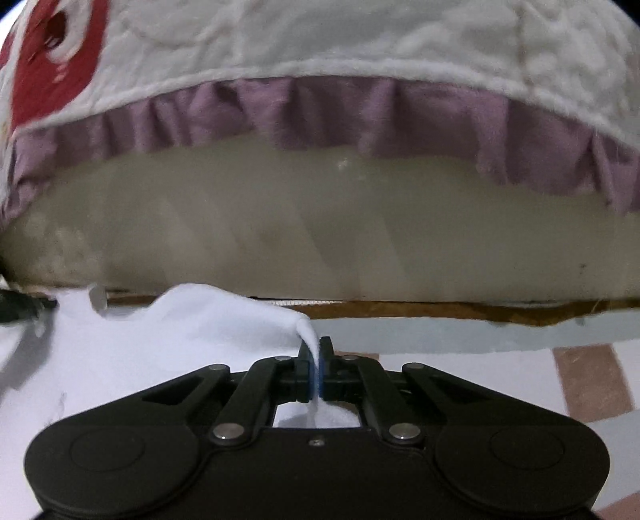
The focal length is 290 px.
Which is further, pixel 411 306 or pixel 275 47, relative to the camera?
pixel 411 306

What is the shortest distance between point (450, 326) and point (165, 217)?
10.02 inches

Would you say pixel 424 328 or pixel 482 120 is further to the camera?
pixel 424 328

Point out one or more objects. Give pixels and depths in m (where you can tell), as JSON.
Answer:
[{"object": "pink-and-white checked cloth", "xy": [588, 380]}, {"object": "mauve frill", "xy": [320, 108], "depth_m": 0.151}]

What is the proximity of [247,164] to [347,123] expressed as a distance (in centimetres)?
7.8

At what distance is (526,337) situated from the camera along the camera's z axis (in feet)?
0.556

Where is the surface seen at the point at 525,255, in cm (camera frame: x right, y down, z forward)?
(14.9, -1.3, 17.6)

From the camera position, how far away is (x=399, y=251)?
20.5 centimetres

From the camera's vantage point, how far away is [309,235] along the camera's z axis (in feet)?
0.718

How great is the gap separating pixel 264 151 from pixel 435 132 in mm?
109

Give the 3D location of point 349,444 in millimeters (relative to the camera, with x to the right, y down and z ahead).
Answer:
(7, 34, 53)

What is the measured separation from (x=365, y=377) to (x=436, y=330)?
0.420ft

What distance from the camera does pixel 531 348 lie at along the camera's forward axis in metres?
0.161

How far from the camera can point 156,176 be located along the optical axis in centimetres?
22.1

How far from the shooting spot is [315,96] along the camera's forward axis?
0.147 m

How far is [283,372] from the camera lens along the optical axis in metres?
0.097

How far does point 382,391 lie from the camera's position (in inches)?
2.98

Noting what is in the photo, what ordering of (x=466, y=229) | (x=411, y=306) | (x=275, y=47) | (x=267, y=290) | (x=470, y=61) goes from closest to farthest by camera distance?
1. (x=470, y=61)
2. (x=275, y=47)
3. (x=466, y=229)
4. (x=411, y=306)
5. (x=267, y=290)
